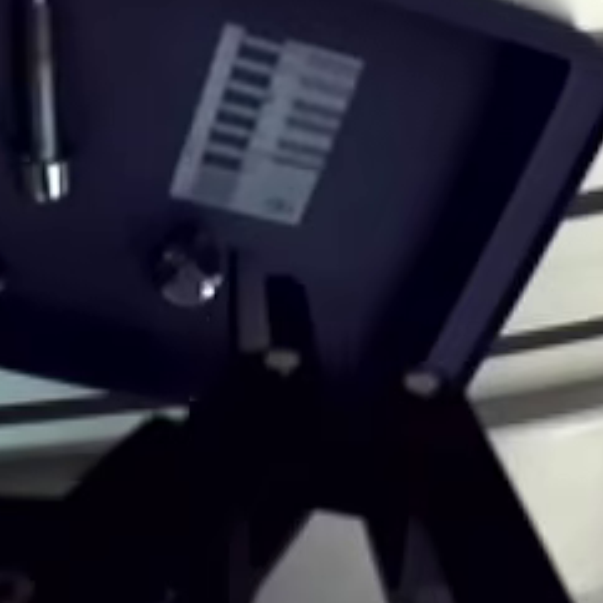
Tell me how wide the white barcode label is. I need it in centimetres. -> 3.6 cm
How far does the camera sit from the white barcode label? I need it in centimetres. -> 23.6 cm
